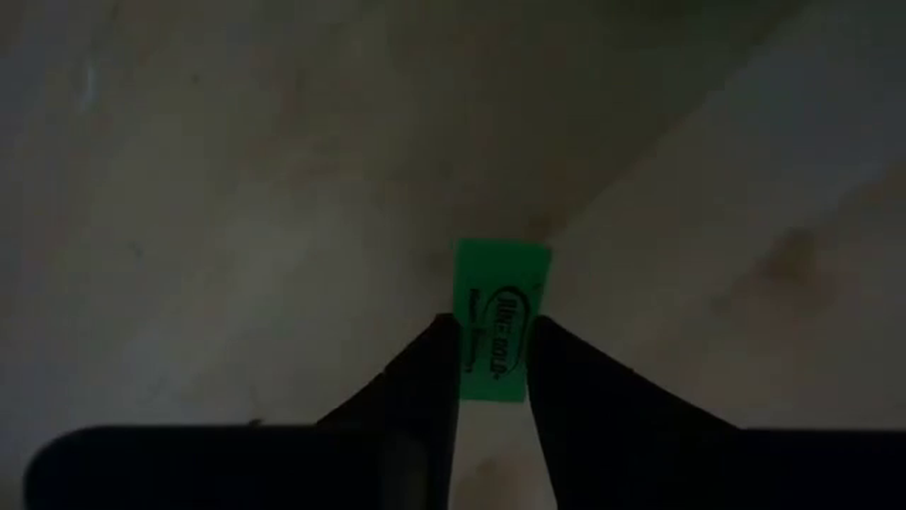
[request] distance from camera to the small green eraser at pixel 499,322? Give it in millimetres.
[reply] 102 mm from the camera.
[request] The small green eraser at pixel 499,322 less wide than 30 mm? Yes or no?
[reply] Yes.
